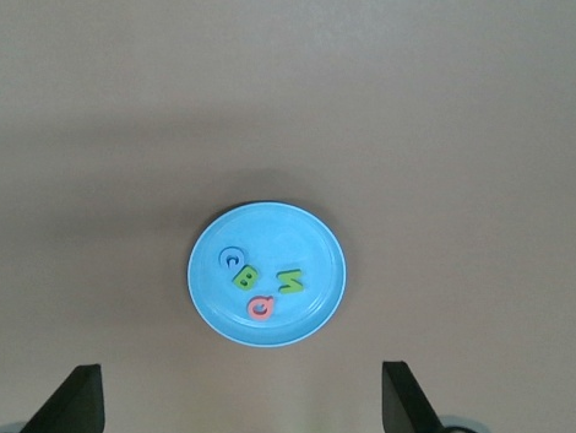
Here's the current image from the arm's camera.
(1) Between the surface at (492, 32) and the surface at (528, 407), what's closest to the camera?
a: the surface at (492, 32)
b: the surface at (528, 407)
Solution: a
(2) Of the surface at (23, 196) and the surface at (530, 364), which lies nearer to the camera?
a: the surface at (23, 196)
b: the surface at (530, 364)
Solution: a
(3) please estimate depth for the surface at (324, 77)
a: 54.7 cm
b: 142.3 cm
c: 88.3 cm
d: 34.0 cm
Solution: a
(4) If I drew a straight line from the surface at (528, 407) to the surface at (503, 140), how long would it be?
a: 40.7 cm
b: 127.0 cm
c: 71.9 cm
Solution: a
(5) I'd like to know the distance between the surface at (324, 77) and the surface at (97, 44).
a: 51.4 cm
b: 26.0 cm
Solution: b
(6) From this vantage point, how far off is the surface at (97, 44)?
a: 30.6 cm
b: 51.9 cm
c: 148.8 cm
d: 87.9 cm
Solution: b
